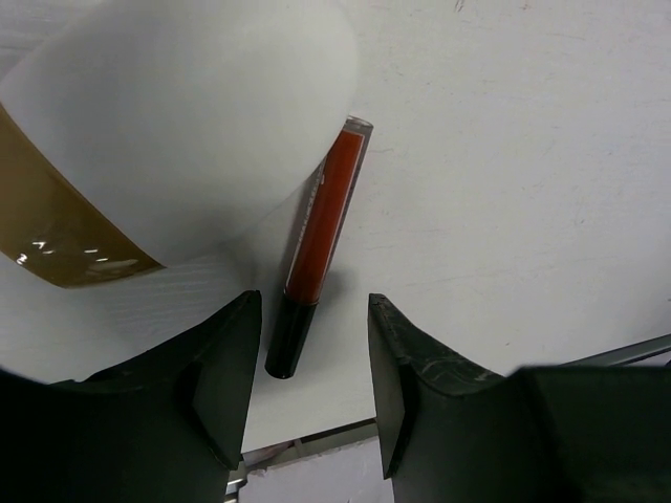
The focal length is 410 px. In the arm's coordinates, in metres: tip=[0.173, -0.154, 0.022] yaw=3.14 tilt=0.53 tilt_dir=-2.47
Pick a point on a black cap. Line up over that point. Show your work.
Black cap: at (295, 316)
Going straight down, the gripper lands at: (308, 295)
Gap right in the image ~ -0.005 m
Gap up in the image ~ -0.009 m
Image right, in the arm's axes = (cos(yaw), sin(yaw)) = (cos(3.14), sin(3.14)) = (-1.000, 0.002)
Image up, in the arm's axes = (-sin(yaw), cos(yaw)) = (-0.002, -1.000)
Move = gap right * image right + gap up * image up = -0.005 * (-1.000, 0.002) + (-0.009) * (-0.002, -1.000) = (0.005, 0.009) m
Target = tip + move = (0.173, -0.154) + (0.005, 0.009) = (0.178, -0.145) m
Length of the move = sqrt(0.005**2 + 0.009**2) = 0.010 m
Already lined up (within 0.02 m)? 0.010 < 0.02, so yes
